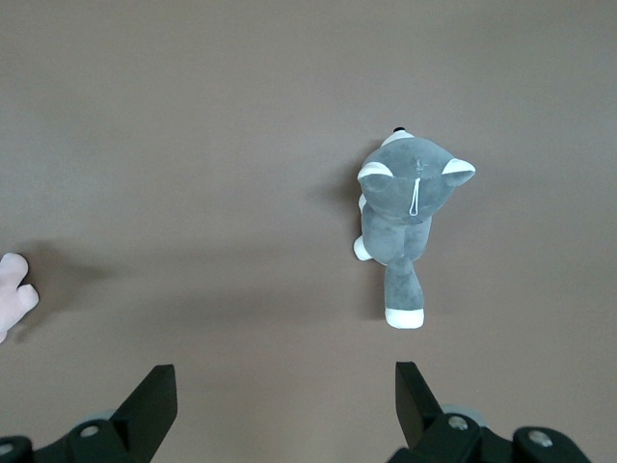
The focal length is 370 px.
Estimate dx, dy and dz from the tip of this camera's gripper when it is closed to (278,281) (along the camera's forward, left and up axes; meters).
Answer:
(0.444, 0.042, -0.018)

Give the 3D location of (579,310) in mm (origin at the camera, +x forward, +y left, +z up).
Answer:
(621, -453, -129)

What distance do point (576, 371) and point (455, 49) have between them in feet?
1.88

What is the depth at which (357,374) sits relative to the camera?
2.054 ft

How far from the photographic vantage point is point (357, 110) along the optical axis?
1.911ft

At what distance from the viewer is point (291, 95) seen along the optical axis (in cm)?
57.8

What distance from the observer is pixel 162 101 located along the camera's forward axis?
1.889 ft

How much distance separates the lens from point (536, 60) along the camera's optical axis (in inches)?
22.82

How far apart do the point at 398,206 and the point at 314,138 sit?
0.648 feet

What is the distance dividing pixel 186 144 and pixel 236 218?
139mm

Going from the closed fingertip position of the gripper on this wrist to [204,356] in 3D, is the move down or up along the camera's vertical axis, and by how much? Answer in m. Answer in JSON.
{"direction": "down", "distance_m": 0.145}

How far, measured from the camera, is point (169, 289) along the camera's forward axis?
0.61 metres

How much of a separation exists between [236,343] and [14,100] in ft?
1.69

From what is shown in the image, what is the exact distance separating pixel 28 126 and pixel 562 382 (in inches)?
38.19

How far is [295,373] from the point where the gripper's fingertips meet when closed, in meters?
0.49

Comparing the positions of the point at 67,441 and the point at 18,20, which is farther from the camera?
the point at 18,20

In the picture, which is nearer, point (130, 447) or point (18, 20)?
point (130, 447)

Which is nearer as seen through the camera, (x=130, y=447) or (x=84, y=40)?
(x=130, y=447)

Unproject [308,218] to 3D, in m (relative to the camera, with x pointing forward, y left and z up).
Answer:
(0.598, 0.004, 0.023)

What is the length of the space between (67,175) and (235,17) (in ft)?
1.18

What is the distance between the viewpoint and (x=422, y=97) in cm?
58.2

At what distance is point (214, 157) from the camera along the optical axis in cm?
58.6

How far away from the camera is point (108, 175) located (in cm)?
58.6

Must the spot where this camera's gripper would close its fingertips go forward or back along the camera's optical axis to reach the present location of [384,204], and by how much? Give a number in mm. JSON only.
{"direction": "forward", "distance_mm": 304}

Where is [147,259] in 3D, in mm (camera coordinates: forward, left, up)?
(600, 264, -43)
